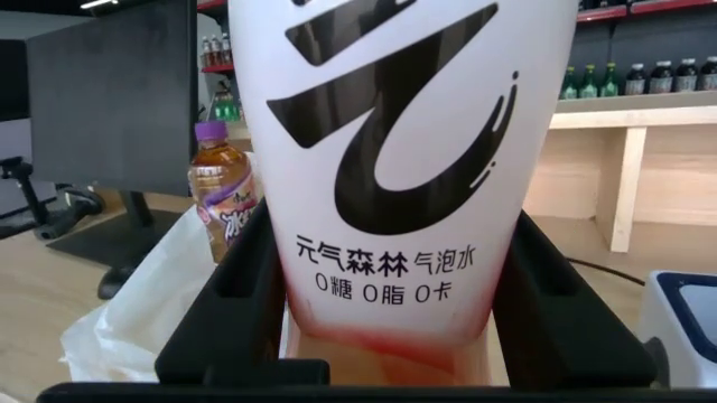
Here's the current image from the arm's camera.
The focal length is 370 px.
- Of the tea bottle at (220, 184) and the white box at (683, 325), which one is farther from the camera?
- Probably the tea bottle.
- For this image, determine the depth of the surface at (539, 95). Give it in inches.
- It's roughly 2.5 inches from the lens.
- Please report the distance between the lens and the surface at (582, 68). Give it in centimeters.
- It's about 178.8 centimeters away.
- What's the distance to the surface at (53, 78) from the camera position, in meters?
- I'd say 0.711 meters.
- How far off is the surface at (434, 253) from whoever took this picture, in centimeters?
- The depth is 7.3 centimeters.
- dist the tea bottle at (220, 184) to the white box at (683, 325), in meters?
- ~0.389 meters
